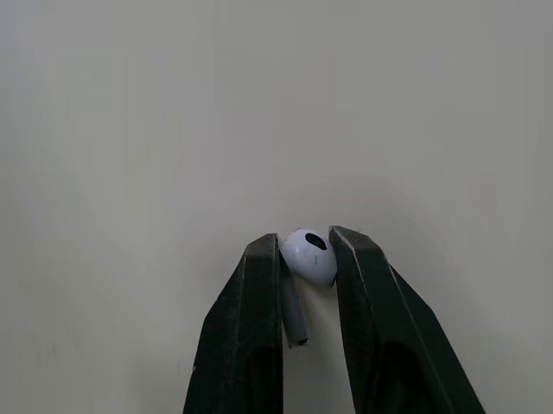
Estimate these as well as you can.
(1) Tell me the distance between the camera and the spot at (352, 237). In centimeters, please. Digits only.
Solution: 8.6
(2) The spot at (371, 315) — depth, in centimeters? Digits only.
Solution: 6.3
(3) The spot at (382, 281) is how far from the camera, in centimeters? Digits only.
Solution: 6.9
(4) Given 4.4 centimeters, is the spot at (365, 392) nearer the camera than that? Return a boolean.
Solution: False
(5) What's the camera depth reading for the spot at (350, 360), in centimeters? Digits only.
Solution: 7.3
